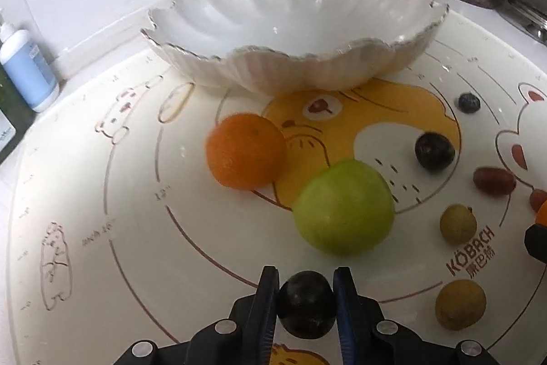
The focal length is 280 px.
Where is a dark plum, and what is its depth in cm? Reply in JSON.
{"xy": [306, 309], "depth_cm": 10.6}
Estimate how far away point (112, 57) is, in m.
0.298
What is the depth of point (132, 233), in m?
0.158
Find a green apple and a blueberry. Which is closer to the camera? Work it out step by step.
Green apple: pixel (344, 213), depth ≈ 11.8 cm
Blueberry: pixel (468, 102), depth ≈ 19.6 cm
Compare the depths: 11.8 < 19.6
Answer: green apple
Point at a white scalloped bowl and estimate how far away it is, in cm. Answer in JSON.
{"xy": [227, 9], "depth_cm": 27.0}
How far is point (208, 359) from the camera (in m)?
0.061
